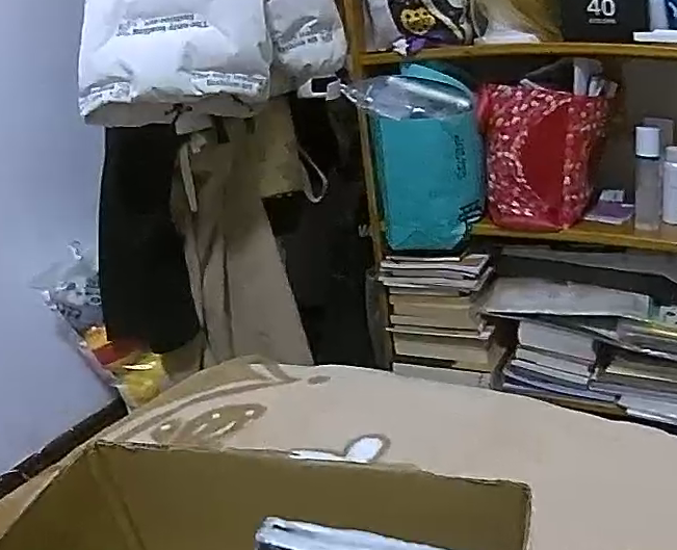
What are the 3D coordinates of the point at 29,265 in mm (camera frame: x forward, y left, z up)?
(1246, 644, 50)

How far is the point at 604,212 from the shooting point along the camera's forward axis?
1.12 metres

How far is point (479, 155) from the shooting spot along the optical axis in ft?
3.62

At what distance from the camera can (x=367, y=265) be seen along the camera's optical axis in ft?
4.28

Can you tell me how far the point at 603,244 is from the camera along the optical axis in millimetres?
1083

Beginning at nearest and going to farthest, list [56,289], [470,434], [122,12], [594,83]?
[470,434]
[122,12]
[594,83]
[56,289]

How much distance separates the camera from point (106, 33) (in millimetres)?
903

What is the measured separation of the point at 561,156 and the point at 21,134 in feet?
3.42

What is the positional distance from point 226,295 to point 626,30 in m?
0.89

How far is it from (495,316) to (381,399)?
642mm

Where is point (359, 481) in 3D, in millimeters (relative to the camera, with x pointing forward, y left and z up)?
(284, -9, -95)

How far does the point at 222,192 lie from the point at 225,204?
25 millimetres

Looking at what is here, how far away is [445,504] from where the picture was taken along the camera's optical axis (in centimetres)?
27.3

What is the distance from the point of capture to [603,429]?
494 mm

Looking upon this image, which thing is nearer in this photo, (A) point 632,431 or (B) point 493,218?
(A) point 632,431

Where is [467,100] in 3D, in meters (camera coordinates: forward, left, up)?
(1.067, -0.214, 0.308)

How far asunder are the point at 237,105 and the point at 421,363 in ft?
2.00

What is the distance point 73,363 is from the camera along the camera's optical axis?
135.0 cm

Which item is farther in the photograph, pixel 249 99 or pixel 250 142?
pixel 250 142

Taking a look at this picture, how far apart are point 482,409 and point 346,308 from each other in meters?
0.80

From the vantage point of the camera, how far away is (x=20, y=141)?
121.6cm

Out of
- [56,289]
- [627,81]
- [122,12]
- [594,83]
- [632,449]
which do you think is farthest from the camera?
[56,289]

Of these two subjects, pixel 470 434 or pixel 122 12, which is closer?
pixel 470 434
